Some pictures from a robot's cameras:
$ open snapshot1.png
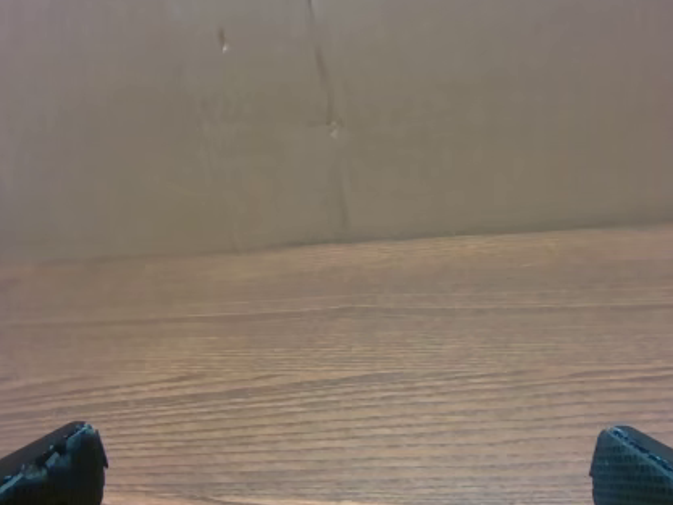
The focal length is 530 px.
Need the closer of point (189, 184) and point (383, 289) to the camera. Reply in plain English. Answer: The nearer one is point (383, 289).
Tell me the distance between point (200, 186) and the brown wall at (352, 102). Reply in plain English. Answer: I'd say 21.3 cm.
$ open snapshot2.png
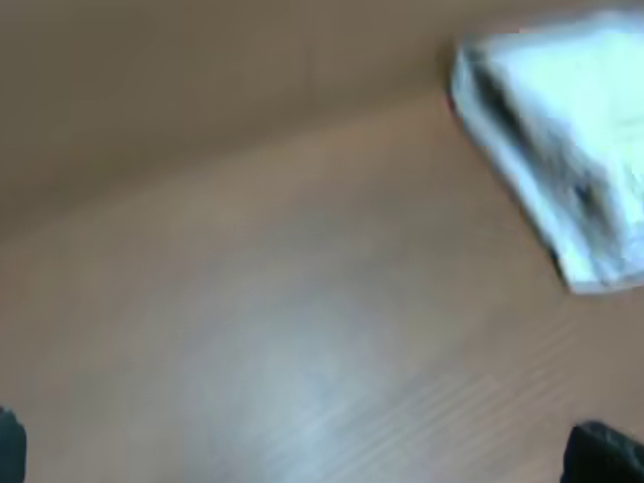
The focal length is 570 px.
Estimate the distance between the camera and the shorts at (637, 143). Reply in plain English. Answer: 53.2 cm or so.
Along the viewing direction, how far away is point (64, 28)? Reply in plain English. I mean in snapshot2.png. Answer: Around 36.4 cm.
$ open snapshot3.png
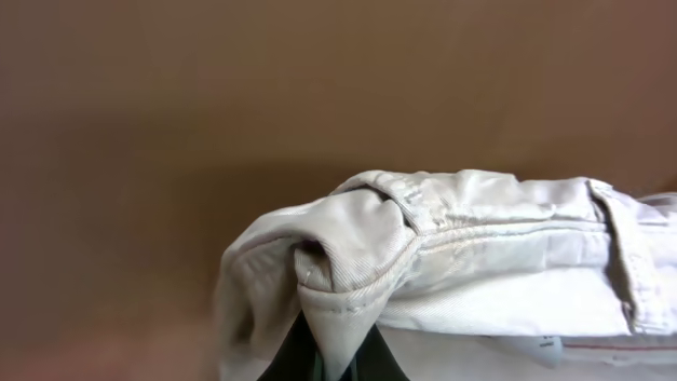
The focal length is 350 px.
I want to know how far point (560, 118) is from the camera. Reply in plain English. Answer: Roughly 39.3 cm.
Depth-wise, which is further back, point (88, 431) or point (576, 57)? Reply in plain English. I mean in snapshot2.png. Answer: The farther one is point (576, 57).
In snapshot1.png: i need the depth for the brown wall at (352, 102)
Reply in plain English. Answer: Somewhere near 58.1 cm.
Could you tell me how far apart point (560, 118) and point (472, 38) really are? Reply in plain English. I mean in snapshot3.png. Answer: Estimated: 19.7 cm.
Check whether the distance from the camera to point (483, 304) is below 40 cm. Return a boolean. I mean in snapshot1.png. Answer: false
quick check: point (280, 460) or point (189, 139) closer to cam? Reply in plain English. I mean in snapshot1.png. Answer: Point (280, 460), by the look of it.
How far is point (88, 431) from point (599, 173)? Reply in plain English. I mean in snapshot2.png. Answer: roughly 47.2 cm
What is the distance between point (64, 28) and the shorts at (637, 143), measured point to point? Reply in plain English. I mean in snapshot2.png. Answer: I'd say 49.1 cm.
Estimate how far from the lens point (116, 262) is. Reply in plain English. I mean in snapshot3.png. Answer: Looks like 32.2 cm.
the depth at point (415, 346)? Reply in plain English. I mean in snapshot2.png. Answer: 48.9 cm, roughly.
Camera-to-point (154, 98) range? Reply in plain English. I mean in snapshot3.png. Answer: Depth: 21.6 cm.
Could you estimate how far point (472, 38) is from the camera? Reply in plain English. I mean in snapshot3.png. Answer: It's roughly 26.8 cm from the lens.
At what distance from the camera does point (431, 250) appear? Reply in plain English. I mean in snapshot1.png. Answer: The depth is 60.1 cm.
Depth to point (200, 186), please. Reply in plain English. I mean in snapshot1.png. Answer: Somewhere near 64.7 cm.
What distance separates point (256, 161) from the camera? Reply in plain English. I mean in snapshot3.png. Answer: It's roughly 28.4 cm from the lens.
